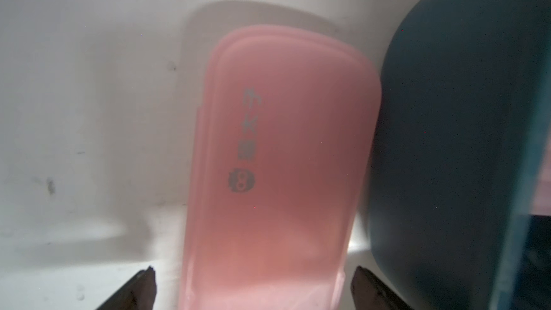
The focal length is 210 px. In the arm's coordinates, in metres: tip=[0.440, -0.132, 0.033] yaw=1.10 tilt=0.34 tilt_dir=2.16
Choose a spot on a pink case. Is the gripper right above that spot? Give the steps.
Pink case: at (244, 303)
Where the gripper would land: (254, 278)
Gap right in the image ≈ -0.004 m
Gap up in the image ≈ -0.012 m
Image right, in the arm's axes = (cos(yaw), sin(yaw)) = (cos(1.10), sin(1.10)) = (0.454, 0.891)
Image up, in the arm's axes = (-sin(yaw), cos(yaw)) = (-0.891, 0.454)
Move = gap right × image right + gap up × image up = -0.004 × (0.454, 0.891) + (-0.012) × (-0.891, 0.454) = (0.009, -0.009) m
Target = tip + move = (0.440, -0.132) + (0.009, -0.009) = (0.449, -0.141) m
Length of the move = √(0.009² + (-0.009)²) = 0.013 m
Lined up (within 0.02 m)? 0.013 < 0.02, so yes
